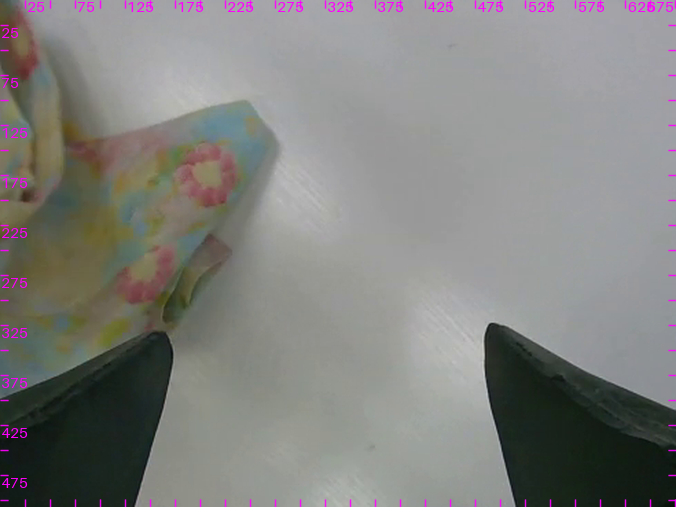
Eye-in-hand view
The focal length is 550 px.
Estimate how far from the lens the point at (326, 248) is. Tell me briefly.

Depth: 41.0 cm.

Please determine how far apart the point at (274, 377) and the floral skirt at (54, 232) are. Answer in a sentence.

They're about 18.5 cm apart.

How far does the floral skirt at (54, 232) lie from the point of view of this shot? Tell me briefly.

Close to 37.7 cm.

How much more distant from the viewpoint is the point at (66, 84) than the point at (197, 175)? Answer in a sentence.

I'd say 7.7 cm.

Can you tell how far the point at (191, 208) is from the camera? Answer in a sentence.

The point at (191, 208) sits about 36.0 cm away.

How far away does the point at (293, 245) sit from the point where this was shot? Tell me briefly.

Approximately 41.2 cm.

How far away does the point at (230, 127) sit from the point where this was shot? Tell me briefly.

Estimated at 40.5 cm.

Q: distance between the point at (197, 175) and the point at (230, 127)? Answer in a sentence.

They're about 6.1 cm apart.

